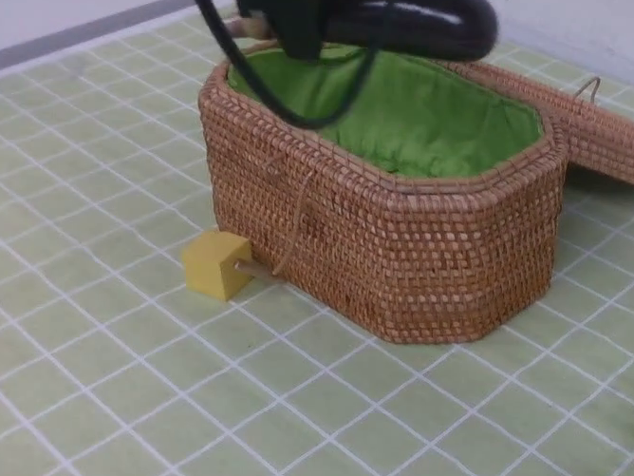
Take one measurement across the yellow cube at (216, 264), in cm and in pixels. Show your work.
True size ≈ 4.7 cm
Endpoints: (216, 231), (216, 297)
Size in pixels = 297 - 231 = 66 px
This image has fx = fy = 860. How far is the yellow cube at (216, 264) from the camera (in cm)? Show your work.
Depth = focal length * true size / size in pixels = 860 * 4.7 / 66 = 61.2 cm
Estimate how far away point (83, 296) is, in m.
0.61
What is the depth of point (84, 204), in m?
0.70
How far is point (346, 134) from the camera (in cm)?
68.8
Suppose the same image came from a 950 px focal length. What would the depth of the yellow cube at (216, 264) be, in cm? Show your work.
Depth = focal length * true size / size in pixels = 950 * 4.7 / 66 = 67.7 cm
